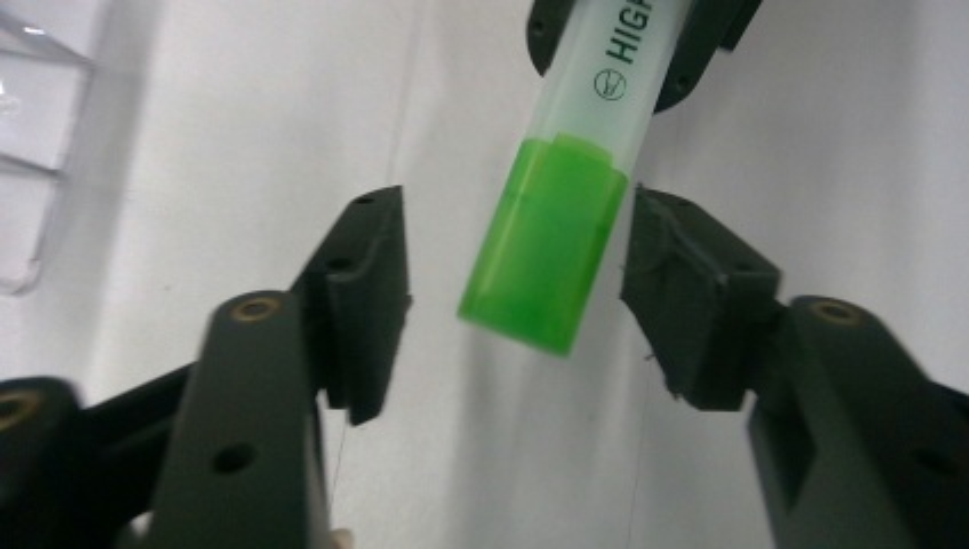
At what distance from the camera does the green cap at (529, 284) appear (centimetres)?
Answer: Roughly 9.9 centimetres.
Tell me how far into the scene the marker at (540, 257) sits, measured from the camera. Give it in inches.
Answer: That's 3.9 inches.
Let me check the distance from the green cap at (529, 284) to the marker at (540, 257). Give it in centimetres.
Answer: I'd say 0.6 centimetres.
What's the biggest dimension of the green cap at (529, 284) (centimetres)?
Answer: I'd put the green cap at (529, 284) at 4.2 centimetres.
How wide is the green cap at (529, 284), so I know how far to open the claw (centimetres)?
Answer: Best guess: 2.3 centimetres.
